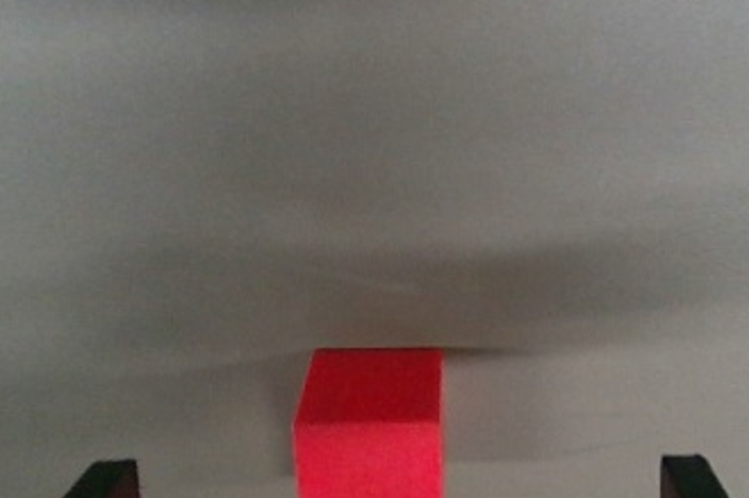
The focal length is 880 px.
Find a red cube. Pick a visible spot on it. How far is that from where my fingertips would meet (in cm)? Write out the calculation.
Where the fingertips would meet: at (402, 471), depth ≈ 16.4 cm
Red cube: at (369, 451), depth ≈ 20.8 cm
Forward = object depth - fingertip depth = 20.8 - 16.4 = 4.4 cm
Right of the fingertips ≈ -1.1 cm
Down from the fingertips ≈ 1.1 cm
Distance = √(forward² + right² + down²) = √(4.4² + (-1.1)² + 1.1²) = 4.7 cm
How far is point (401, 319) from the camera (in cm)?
23.4
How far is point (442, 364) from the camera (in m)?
0.239
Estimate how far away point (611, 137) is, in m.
0.219
